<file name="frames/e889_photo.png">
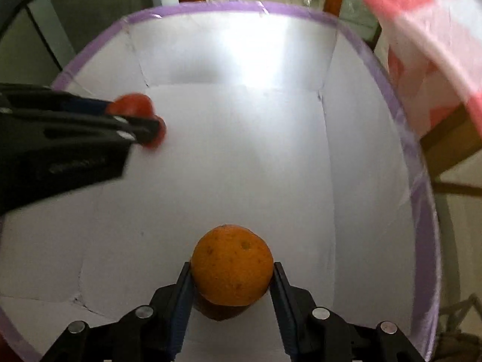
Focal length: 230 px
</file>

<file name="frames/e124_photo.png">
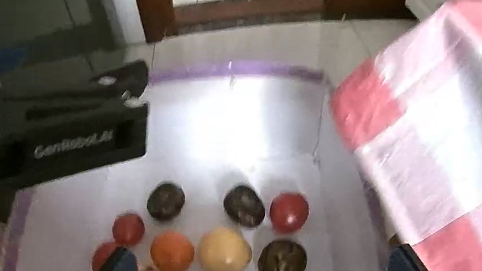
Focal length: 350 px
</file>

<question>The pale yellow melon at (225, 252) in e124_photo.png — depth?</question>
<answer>28.8 cm</answer>
